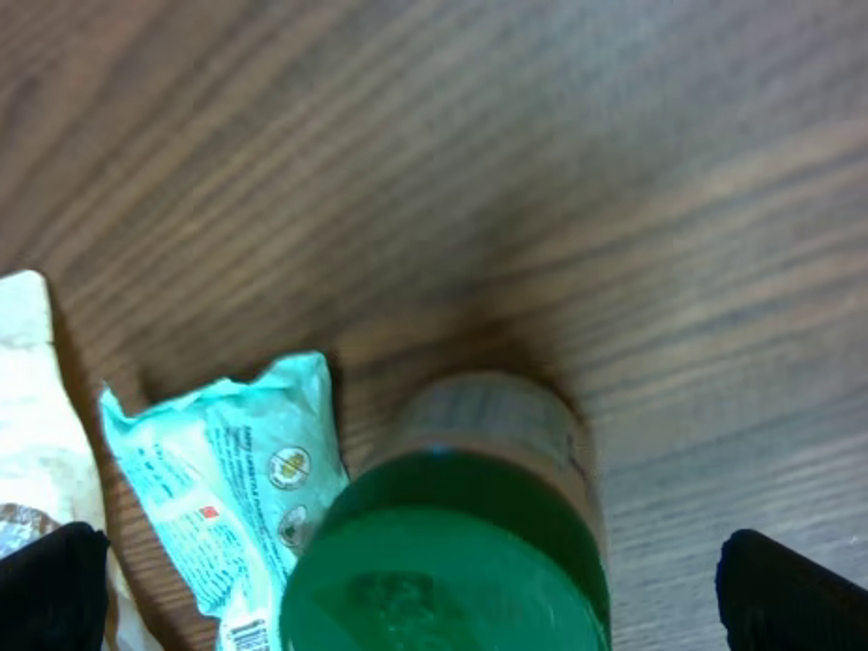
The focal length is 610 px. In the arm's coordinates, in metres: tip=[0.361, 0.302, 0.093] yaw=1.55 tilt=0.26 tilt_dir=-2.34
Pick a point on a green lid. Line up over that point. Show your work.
Green lid: pixel (426, 593)
Going straight down, the gripper lands at: (450, 487)
Error right in the picture: about -0.004 m
Error up in the picture: about -0.018 m
Picture right, in the arm's axes = (cos(yaw), sin(yaw)) = (cos(1.55), sin(1.55)) = (0.021, 1.000)
Picture up, in the arm's axes = (-sin(yaw), cos(yaw)) = (-1.000, 0.021)
Move = error right * picture right + error up * picture up = -0.004 * (0.021, 1.000) + (-0.018) * (-1.000, 0.021) = (0.018, -0.004) m
Goal = tip + move = (0.361, 0.302) + (0.018, -0.004) = (0.379, 0.298) m
Distance to move = sqrt(0.018^2 + (-0.004)^2) = 0.018 m
Lined up before the move (within 0.02 m)? 0.018 < 0.02, so yes
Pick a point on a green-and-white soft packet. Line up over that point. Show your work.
Green-and-white soft packet: pixel (227, 453)
Going straight down, the gripper lands at: (450, 487)
Error right in the picture: about -0.073 m
Error up in the picture: about -0.020 m (measured in the arm's xy plane; from this camera angle, the point appears above the landing spot)
Picture right, in the arm's axes = (cos(yaw), sin(yaw)) = (cos(1.55), sin(1.55)) = (0.021, 1.000)
Picture up, in the arm's axes = (-sin(yaw), cos(yaw)) = (-1.000, 0.021)
Move = error right * picture right + error up * picture up = -0.073 * (0.021, 1.000) + (-0.020) * (-1.000, 0.021) = (0.018, -0.073) m
Goal = tip + move = (0.361, 0.302) + (0.018, -0.073) = (0.379, 0.229) m
Distance to move = sqrt(0.018^2 + (-0.073)^2) = 0.075 m
Lined up before the move (within 0.02 m)? 0.075 >= 0.02, so no
